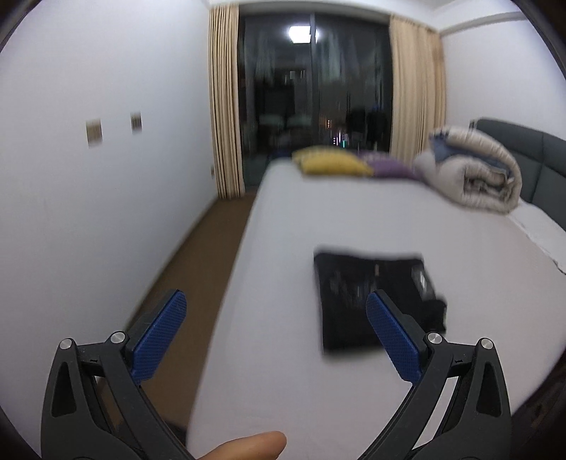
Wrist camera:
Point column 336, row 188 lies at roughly 1.1m from the camera.
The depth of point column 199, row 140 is 1.8m.
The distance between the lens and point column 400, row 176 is 1.3m.
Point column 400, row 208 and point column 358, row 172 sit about 0.4m from each other.
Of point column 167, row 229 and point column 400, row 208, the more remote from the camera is point column 167, row 229.
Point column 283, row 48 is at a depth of 2.1m.
